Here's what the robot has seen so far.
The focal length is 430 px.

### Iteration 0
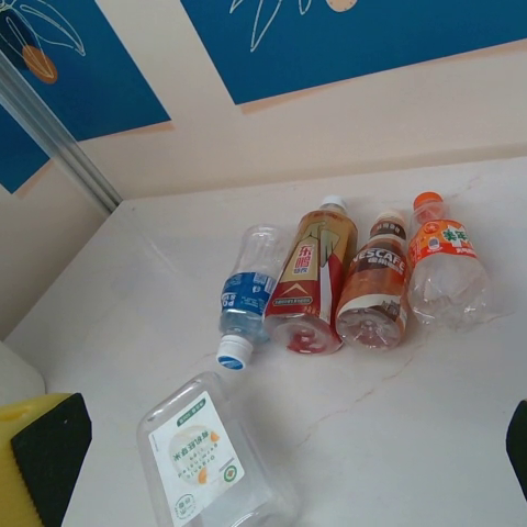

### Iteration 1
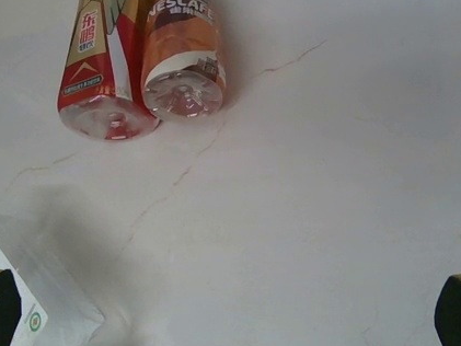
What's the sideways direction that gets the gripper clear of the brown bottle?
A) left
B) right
B
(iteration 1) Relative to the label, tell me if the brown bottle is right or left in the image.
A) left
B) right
B
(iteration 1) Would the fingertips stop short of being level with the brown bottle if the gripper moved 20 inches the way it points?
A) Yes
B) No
B
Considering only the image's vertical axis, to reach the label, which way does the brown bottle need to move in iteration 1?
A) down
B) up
A
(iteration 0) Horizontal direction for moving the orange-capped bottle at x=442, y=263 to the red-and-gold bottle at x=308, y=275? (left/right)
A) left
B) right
A
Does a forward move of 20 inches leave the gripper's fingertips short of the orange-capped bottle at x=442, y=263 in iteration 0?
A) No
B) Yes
A
